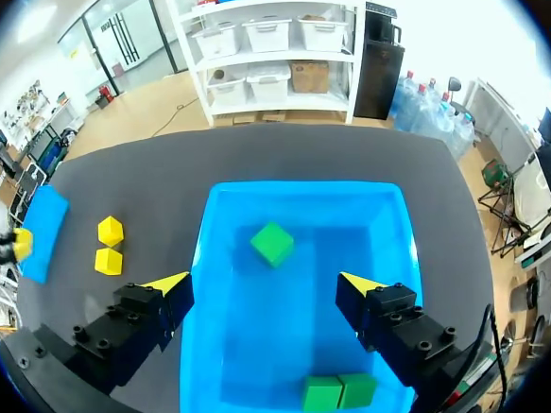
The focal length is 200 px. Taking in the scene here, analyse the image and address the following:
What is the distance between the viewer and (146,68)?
7.281 ft

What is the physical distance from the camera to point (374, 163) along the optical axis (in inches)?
10.22

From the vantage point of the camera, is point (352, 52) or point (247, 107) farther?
point (247, 107)

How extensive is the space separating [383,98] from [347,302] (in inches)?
62.41

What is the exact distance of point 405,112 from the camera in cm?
109.5

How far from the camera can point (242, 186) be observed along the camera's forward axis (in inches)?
6.54

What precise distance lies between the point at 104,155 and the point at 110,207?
0.209 m

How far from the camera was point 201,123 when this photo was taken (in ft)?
4.962

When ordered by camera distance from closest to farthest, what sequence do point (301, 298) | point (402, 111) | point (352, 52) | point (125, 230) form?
1. point (301, 298)
2. point (125, 230)
3. point (352, 52)
4. point (402, 111)

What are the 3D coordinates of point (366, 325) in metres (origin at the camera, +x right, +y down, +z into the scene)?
(0.045, 0.058, 0.078)

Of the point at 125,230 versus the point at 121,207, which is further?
the point at 121,207

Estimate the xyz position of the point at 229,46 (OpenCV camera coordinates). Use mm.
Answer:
(-292, -1024, 951)

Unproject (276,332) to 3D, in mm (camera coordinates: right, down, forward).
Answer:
(1, 119, 162)

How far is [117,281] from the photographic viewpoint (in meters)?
0.200

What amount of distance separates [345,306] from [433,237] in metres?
0.187

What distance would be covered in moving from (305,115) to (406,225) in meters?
1.466

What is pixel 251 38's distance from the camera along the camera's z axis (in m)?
0.885

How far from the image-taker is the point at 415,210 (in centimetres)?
21.7

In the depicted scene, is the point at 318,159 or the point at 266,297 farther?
the point at 318,159

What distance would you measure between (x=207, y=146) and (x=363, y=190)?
25.3cm

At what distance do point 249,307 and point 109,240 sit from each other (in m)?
0.223

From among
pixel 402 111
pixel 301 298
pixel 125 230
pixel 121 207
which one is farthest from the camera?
pixel 402 111

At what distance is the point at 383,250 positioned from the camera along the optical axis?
6.70 inches
